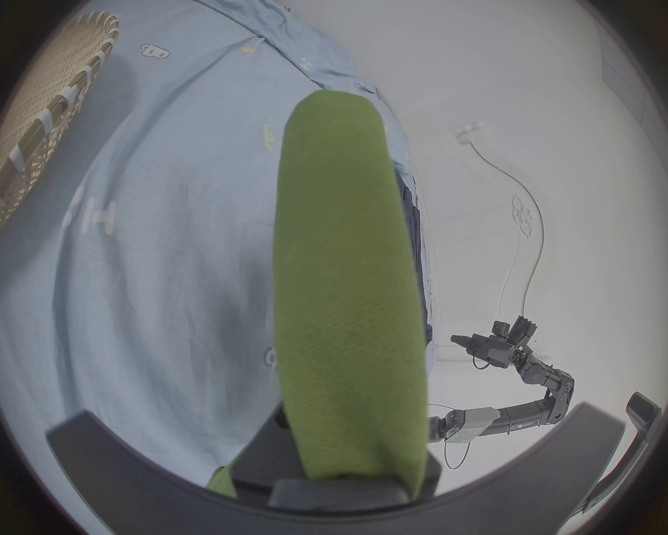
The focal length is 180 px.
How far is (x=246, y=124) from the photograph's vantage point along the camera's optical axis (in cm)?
18.6

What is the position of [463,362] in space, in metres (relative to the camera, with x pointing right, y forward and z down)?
(0.629, 0.694, 0.455)

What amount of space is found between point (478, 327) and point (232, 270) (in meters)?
0.994

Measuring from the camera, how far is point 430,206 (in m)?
0.957

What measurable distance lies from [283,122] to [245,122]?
81 mm

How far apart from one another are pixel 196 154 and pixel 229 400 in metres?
0.244

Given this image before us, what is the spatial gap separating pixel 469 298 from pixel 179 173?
3.443ft

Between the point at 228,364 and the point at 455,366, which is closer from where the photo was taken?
the point at 228,364

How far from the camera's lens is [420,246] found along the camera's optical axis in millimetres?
749

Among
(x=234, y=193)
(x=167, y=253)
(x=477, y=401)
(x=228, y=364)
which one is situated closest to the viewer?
(x=167, y=253)

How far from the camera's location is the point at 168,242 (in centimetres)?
11.7

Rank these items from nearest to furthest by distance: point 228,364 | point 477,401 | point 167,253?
point 167,253 < point 228,364 < point 477,401

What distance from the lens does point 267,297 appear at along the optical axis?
0.615 feet

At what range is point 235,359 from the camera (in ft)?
0.482

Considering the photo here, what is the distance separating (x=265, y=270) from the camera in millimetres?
191

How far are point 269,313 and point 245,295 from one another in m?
0.033

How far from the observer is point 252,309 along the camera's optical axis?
17.1 cm

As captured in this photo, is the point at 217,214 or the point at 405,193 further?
the point at 405,193

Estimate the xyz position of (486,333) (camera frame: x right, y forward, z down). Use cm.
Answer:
(72.2, 66.4, 30.8)

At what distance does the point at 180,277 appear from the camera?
123 millimetres

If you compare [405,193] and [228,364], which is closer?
[228,364]

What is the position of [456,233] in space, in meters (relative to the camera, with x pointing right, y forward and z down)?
(0.658, 0.838, -0.181)

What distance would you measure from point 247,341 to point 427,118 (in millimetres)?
1814
